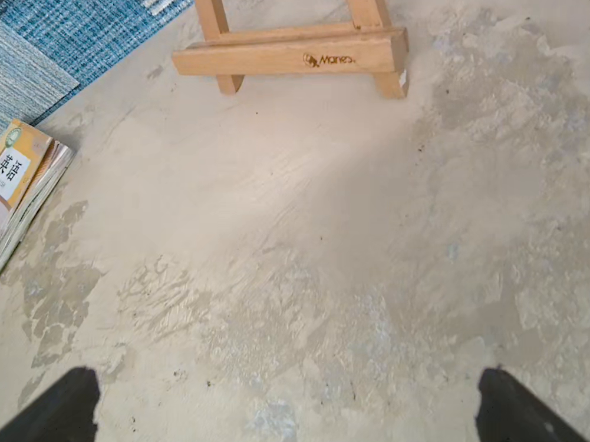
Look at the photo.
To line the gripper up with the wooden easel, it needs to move 1.7 in to the right.
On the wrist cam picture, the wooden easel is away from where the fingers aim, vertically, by 1.7 in up.
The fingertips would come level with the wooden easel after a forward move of 7.1 in.
